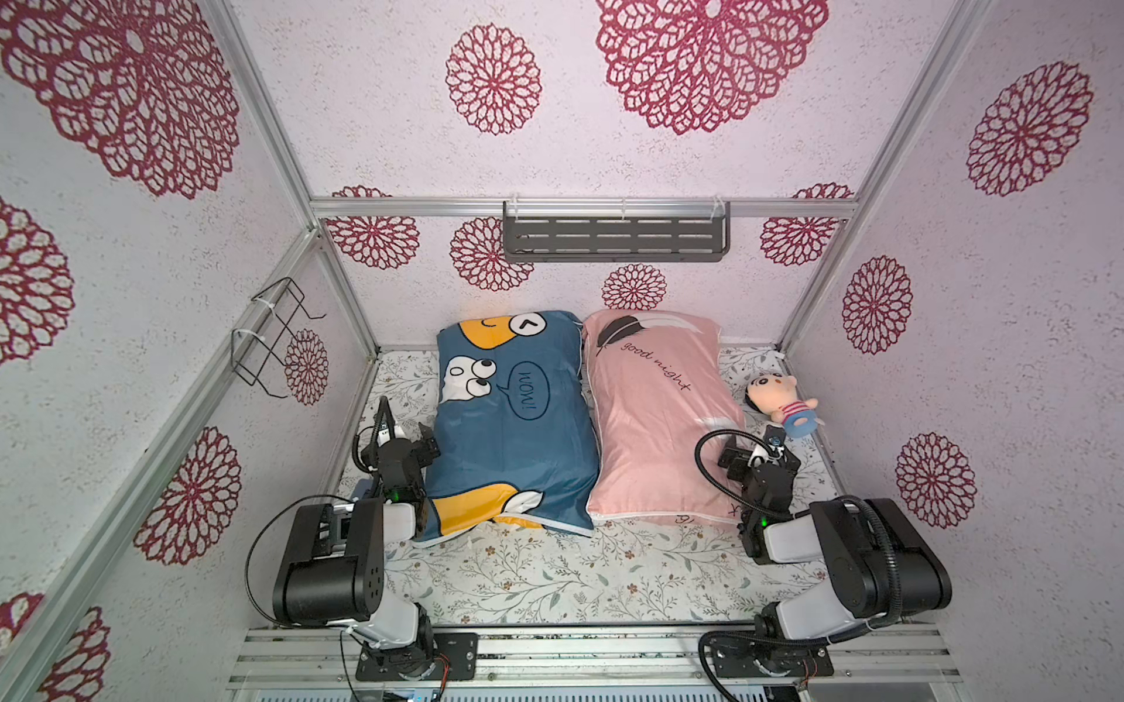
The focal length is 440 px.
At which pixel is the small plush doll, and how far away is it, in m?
(772, 392), 1.038 m
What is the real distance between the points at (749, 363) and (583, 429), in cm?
55.0
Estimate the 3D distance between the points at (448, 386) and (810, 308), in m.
0.960
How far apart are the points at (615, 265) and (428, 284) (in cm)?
47.8
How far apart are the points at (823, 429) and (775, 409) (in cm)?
20.3
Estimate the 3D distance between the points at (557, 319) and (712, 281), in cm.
41.5
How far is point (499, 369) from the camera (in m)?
1.088
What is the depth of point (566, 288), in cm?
114.4
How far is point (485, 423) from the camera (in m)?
0.991
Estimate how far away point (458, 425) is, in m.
0.972
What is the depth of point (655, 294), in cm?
116.3
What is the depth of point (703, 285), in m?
1.140
